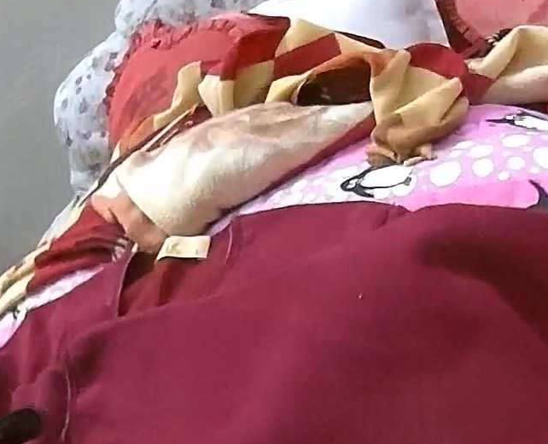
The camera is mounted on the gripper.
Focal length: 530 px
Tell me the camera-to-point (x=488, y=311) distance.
~0.171 meters
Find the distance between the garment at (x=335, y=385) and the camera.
~0.190 meters
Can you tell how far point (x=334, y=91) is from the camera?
~0.417 meters
